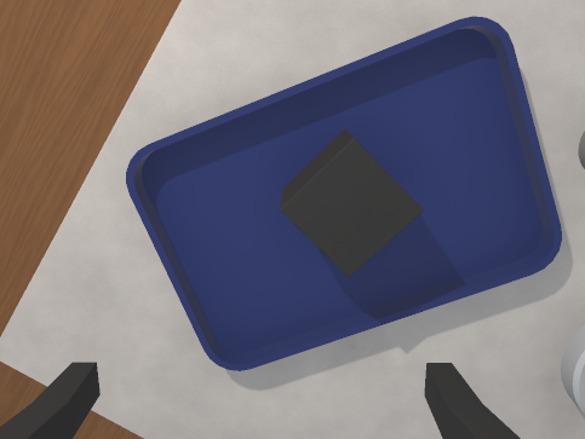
Question: Give me the range from the camera to the tray @ (418, 132). Answer in a sentence.
Answer: The camera sees the tray @ (418, 132) at a depth of 33.1 centimetres.

Question: Identify the one closer to the camera: the block @ (348, 203) or the spot at pixel (294, 301). Answer in a sentence.
Answer: Comparing the block @ (348, 203) with the spot at pixel (294, 301), the nearer to the camera is the block @ (348, 203).

Question: What's the 3D distance the spot at pixel (485, 154) to the tray @ (418, 132)? Reply in plain English.
Answer: Straight-line distance, the spot at pixel (485, 154) to the tray @ (418, 132): 4.6 centimetres.

Question: Is the spot at pixel (279, 10) further back in the scene than the spot at pixel (528, 373)?
Answer: No

